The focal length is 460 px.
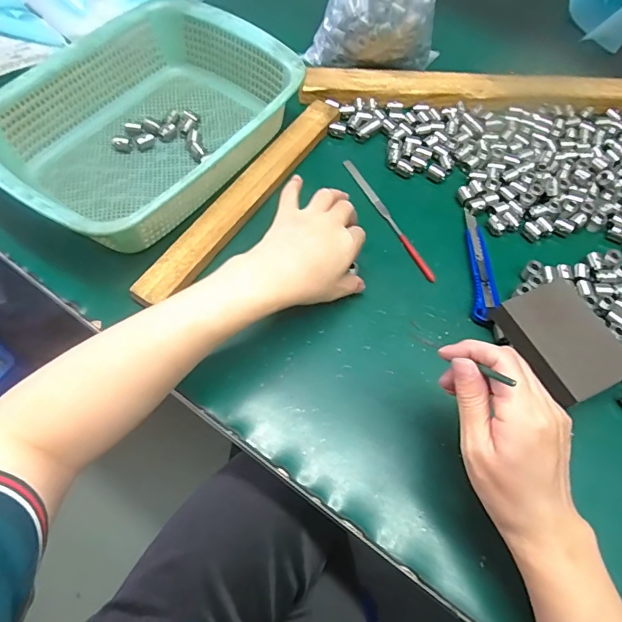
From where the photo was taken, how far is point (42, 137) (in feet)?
1.564

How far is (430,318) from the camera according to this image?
1.402 ft

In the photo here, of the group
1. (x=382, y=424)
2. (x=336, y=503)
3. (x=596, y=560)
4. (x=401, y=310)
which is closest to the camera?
(x=596, y=560)

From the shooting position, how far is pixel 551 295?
39.5 centimetres

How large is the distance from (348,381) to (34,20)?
0.611m

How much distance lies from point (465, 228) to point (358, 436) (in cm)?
23.8

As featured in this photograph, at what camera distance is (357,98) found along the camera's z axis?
0.539 metres

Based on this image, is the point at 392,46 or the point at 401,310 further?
the point at 392,46

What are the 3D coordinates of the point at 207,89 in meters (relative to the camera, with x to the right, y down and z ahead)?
(-0.122, -0.262, 0.544)

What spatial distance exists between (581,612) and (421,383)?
0.183m

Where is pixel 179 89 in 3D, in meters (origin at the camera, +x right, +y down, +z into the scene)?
(-0.154, -0.259, 0.539)

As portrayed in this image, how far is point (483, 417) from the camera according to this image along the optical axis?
0.279 m

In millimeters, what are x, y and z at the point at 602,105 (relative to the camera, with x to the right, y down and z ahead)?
(340, -240, 539)

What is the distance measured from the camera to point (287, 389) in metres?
0.391

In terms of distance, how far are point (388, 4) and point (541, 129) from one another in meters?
0.219

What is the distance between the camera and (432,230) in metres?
0.468

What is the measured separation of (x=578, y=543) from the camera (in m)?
0.271

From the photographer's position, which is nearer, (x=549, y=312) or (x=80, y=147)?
(x=549, y=312)

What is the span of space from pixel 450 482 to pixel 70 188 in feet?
1.483

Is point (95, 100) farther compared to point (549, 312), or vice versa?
point (95, 100)

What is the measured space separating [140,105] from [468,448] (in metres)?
0.502

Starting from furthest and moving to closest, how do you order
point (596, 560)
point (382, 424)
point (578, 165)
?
point (578, 165), point (382, 424), point (596, 560)

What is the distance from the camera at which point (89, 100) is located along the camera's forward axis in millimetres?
498
